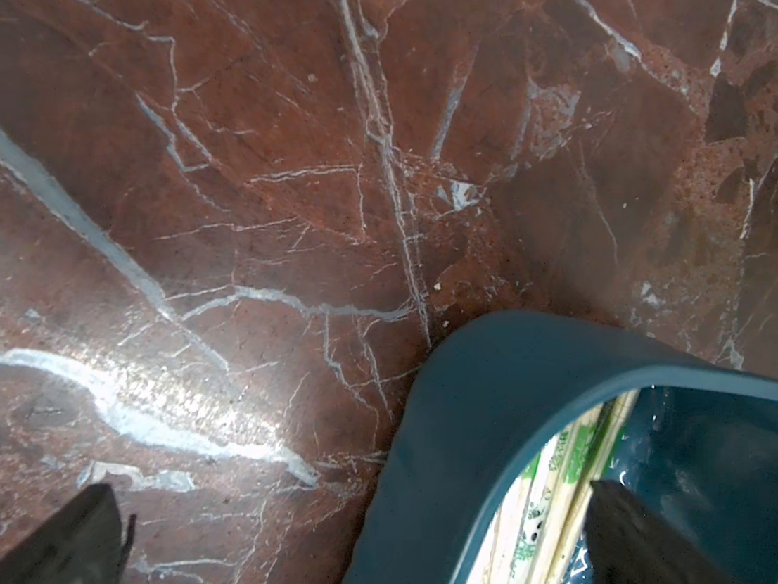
Q: so is the shallow teal plastic storage box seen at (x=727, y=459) left of the tool tip or what
A: No
Q: distance from camera to the shallow teal plastic storage box? (in centimetres)
A: In this image, the depth of the shallow teal plastic storage box is roughly 20.5 centimetres.
